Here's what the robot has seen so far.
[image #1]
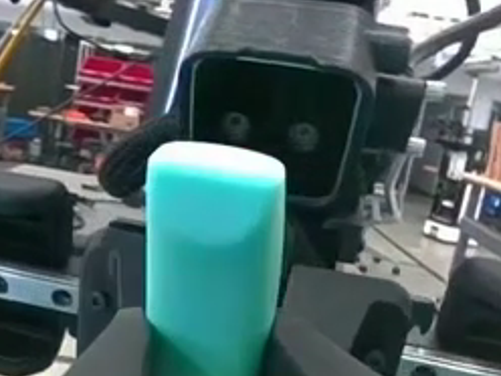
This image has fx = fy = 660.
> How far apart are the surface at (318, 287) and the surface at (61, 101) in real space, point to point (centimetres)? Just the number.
506.7
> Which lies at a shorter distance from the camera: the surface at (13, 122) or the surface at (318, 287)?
surface at (318, 287)
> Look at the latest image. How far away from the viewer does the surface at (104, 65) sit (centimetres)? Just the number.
510.5
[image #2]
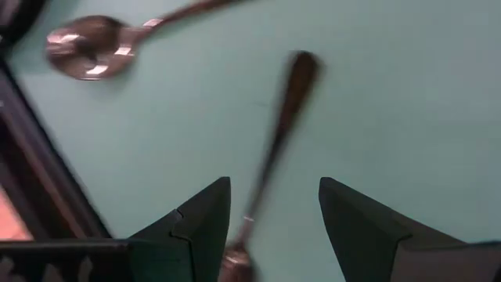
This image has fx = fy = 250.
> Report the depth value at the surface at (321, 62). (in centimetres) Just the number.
12.6
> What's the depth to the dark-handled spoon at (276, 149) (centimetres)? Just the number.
14.0
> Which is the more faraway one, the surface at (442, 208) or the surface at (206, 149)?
surface at (206, 149)
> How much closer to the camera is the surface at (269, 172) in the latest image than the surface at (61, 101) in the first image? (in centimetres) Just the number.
481.0
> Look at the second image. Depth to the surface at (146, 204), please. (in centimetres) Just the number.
17.6
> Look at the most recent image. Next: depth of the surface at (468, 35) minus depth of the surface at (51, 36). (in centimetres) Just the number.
-5.8
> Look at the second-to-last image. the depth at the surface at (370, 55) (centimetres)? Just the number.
17.2
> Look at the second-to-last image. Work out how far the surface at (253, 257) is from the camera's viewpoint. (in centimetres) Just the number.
9.0
